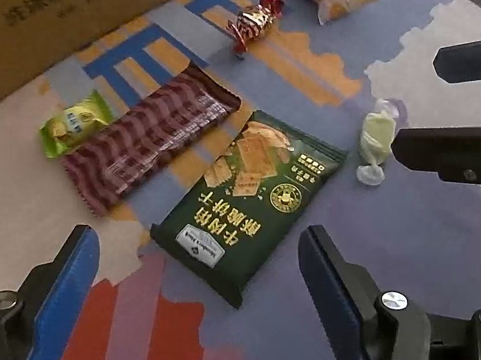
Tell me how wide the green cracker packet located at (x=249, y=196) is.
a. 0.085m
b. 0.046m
b.

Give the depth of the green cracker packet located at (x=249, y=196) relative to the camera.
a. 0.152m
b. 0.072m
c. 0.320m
a.

